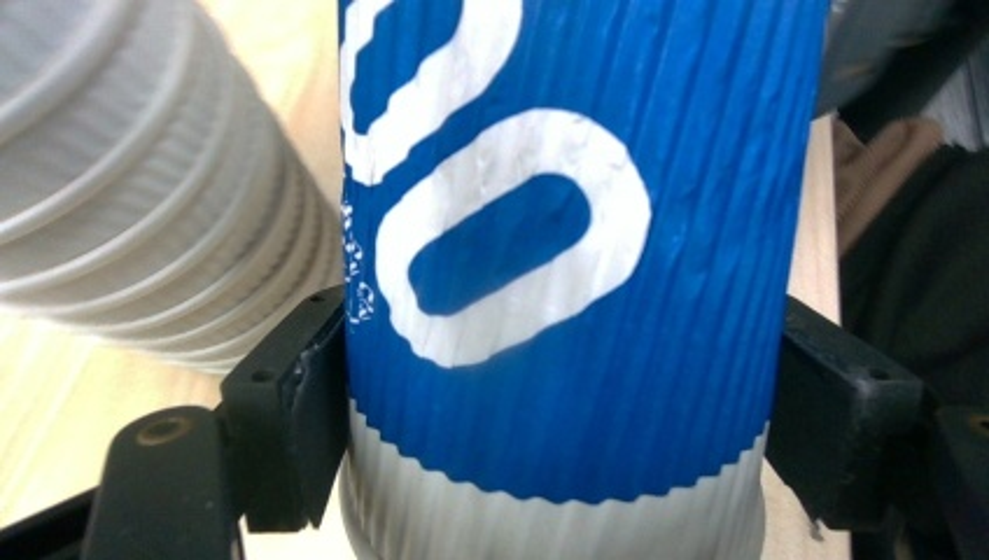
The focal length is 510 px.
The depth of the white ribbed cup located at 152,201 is 9.2 cm.
